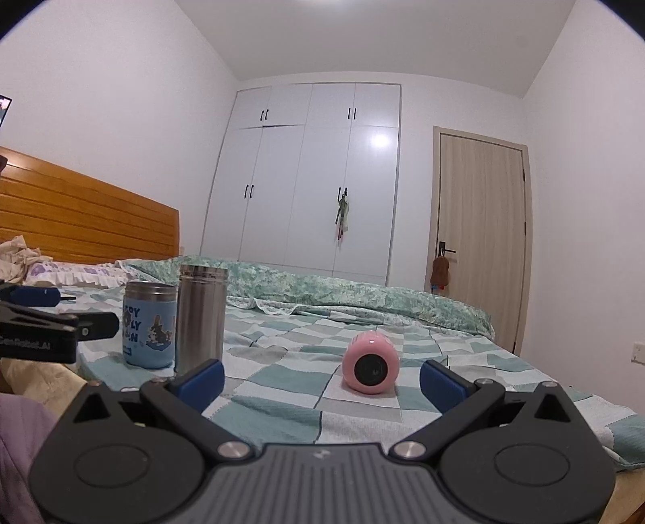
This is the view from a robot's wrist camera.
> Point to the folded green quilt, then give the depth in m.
column 363, row 294, 1.21 m
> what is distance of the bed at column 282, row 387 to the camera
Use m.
around 0.38 m
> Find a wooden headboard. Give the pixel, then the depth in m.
column 81, row 217, 1.26 m
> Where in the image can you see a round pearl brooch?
This photo doesn't show any round pearl brooch.
